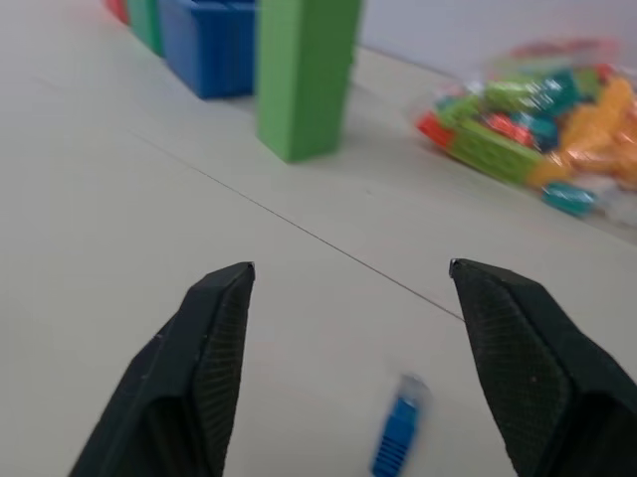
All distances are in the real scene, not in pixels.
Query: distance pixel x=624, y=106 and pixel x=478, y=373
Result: 32.0 cm
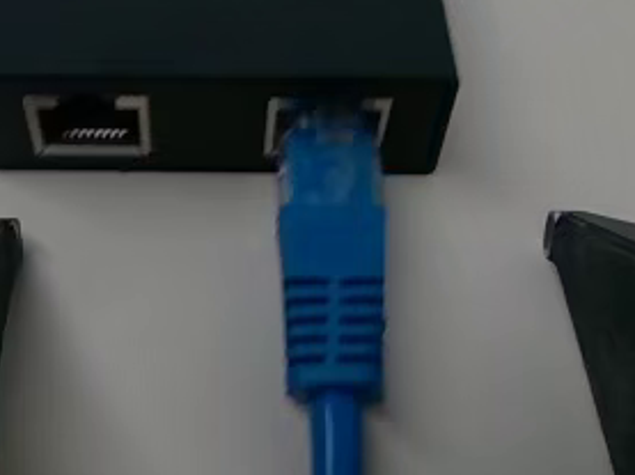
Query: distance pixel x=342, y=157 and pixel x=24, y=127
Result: 3.8 cm
